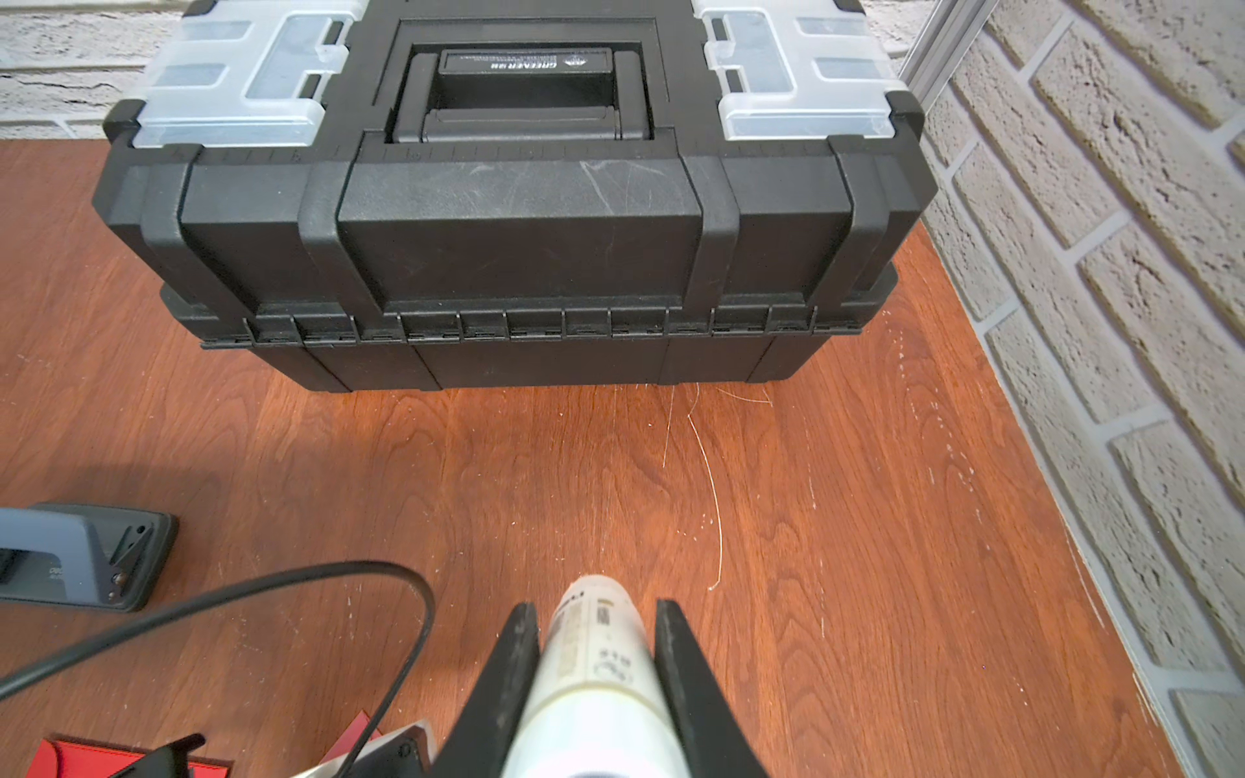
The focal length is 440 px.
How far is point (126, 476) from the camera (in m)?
0.31
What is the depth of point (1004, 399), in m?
0.34
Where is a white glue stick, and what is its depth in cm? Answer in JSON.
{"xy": [594, 725], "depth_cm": 5.2}
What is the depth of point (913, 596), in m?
0.28
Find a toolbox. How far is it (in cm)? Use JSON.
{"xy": [430, 192], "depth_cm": 19.5}
